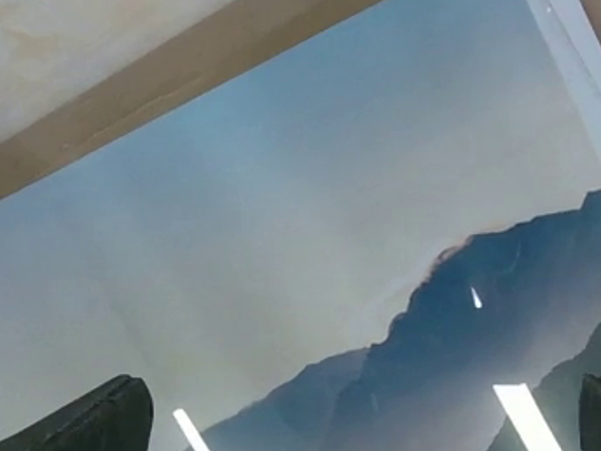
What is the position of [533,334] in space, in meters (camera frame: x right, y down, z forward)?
(0.080, 0.037, 0.251)

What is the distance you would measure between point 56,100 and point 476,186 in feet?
0.49

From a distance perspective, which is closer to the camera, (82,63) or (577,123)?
(577,123)

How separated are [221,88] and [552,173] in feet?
0.38

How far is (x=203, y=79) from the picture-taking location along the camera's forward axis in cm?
27.0

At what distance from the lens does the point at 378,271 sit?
0.852ft

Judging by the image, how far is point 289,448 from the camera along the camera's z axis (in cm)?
26.5

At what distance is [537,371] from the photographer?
0.25 metres

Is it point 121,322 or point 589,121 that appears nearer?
point 589,121

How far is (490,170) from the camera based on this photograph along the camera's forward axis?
0.25m

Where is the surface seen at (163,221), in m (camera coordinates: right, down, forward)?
(-0.048, -0.001, 0.272)

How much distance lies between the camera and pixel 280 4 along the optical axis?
0.872 feet

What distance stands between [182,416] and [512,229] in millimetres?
134

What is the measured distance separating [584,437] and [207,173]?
167 millimetres

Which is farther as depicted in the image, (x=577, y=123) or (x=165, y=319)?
(x=165, y=319)

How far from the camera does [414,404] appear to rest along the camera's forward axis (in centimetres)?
25.7

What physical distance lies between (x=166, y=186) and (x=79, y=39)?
2.35 inches

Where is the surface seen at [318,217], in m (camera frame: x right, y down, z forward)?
(0.007, -0.002, 0.263)

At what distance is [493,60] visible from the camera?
25.4cm

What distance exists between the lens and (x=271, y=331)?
0.27 m

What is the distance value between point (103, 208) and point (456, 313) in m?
0.13
